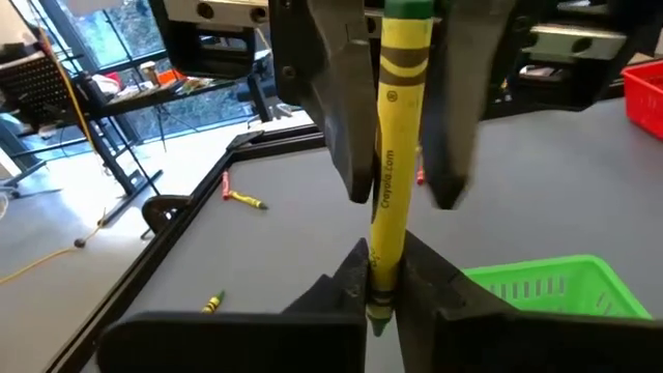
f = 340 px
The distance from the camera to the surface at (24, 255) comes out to 2.33 metres.
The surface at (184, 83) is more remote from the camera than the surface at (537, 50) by 1.71 metres.
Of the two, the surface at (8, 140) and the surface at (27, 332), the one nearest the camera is the surface at (27, 332).
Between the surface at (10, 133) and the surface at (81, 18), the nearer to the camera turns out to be the surface at (81, 18).
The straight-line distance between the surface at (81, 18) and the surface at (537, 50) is 3.75 metres.
